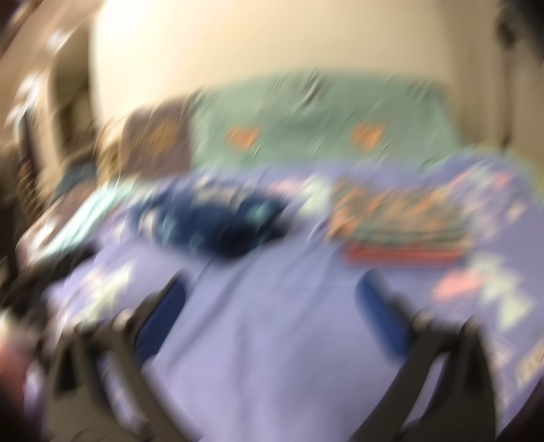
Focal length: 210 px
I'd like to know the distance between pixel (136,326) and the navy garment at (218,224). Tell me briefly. Around 24.2cm.
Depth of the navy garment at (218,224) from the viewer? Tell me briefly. Roughly 29.9cm.
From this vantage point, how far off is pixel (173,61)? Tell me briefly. Around 92.6cm.
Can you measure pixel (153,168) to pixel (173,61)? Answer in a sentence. It's about 69.9cm.
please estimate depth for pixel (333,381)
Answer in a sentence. That's 13.9cm.
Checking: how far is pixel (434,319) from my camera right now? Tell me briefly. Estimated at 15.9cm.
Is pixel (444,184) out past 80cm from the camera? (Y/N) N
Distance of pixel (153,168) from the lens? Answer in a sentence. It's 100.5cm away.
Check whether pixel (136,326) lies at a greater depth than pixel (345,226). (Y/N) N
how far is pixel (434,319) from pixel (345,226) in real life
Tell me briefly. approx 16.4cm
